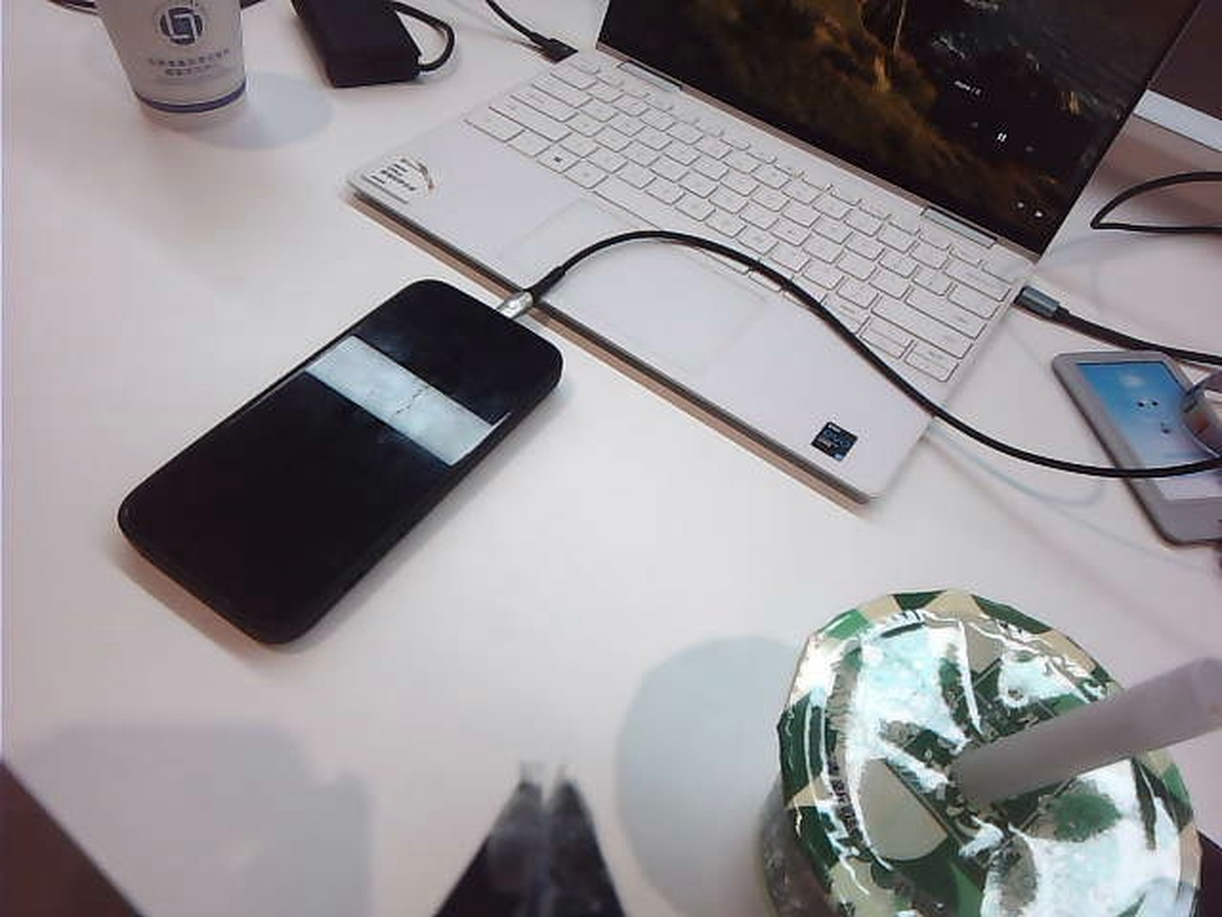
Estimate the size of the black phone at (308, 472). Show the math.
Real size ≈ 16.3 cm
Edges: (189, 590), (481, 304)
Size in pixels = √((481 − 189)² + (590 − 304)²) = 409 px
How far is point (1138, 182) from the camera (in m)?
0.54
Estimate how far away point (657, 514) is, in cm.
33.7
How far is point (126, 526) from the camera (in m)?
0.29
